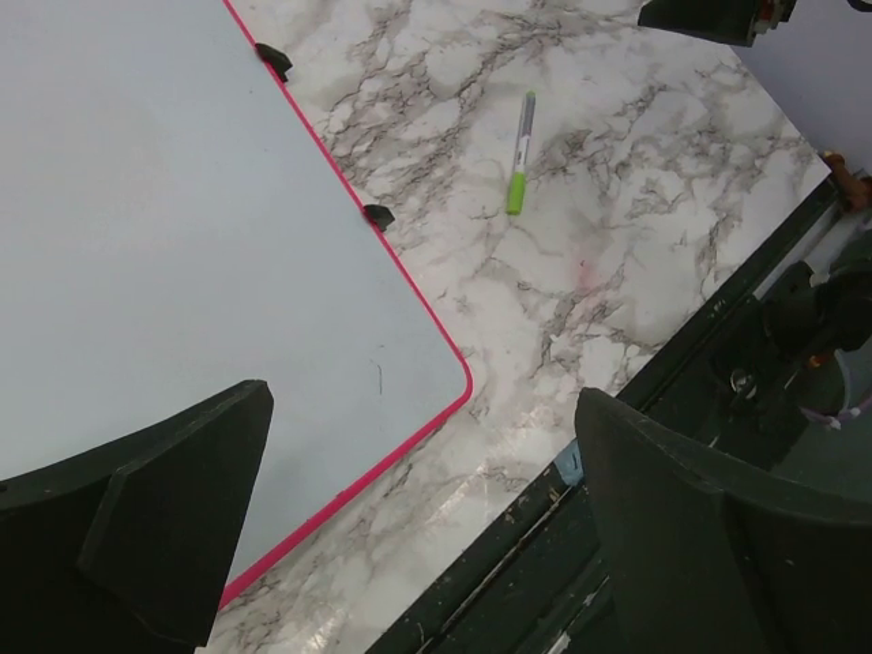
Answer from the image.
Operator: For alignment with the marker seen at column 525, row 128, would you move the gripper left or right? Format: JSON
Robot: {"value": "right"}
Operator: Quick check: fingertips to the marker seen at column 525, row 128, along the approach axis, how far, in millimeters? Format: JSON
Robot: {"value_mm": 399}
